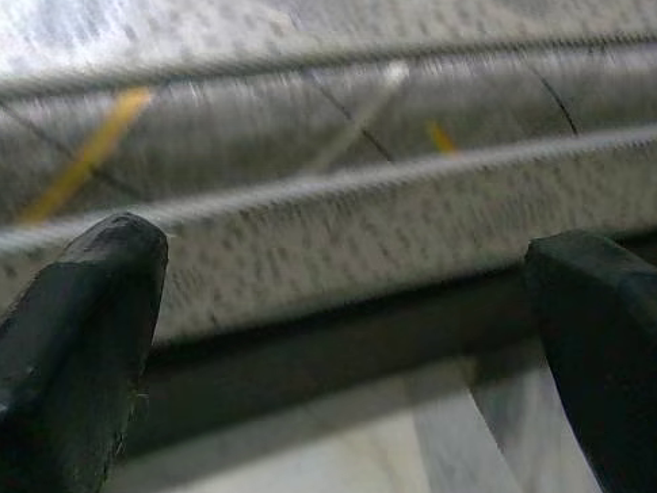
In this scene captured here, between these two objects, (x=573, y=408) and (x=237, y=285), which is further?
(x=237, y=285)

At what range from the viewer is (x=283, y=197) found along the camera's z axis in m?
0.317

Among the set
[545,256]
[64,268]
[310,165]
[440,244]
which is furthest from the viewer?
[440,244]

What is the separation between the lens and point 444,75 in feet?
1.091

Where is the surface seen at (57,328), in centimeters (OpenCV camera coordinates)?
(-3.1, 0.9, 6.1)

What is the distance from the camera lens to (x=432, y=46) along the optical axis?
33.2cm

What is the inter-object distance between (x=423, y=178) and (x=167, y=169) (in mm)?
163

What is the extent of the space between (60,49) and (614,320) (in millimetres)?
284

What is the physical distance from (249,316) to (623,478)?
35.3 cm

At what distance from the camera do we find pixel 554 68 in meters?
0.365

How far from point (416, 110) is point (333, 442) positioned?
0.418 m

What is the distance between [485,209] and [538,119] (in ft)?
0.249

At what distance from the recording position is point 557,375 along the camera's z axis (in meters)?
0.094

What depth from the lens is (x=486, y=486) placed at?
0.632 meters

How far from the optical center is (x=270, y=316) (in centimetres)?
42.8

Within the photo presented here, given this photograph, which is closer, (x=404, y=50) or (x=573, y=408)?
(x=573, y=408)

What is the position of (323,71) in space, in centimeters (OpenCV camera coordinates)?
(-0.3, -9.7, 30.2)

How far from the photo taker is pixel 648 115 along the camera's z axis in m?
0.419

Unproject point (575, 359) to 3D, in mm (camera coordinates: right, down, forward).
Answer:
(38, 17, 87)

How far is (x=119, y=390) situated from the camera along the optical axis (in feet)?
0.261

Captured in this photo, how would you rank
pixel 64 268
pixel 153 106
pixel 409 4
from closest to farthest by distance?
1. pixel 64 268
2. pixel 153 106
3. pixel 409 4

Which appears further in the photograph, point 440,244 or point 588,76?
point 440,244

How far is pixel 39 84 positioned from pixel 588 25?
0.360 m
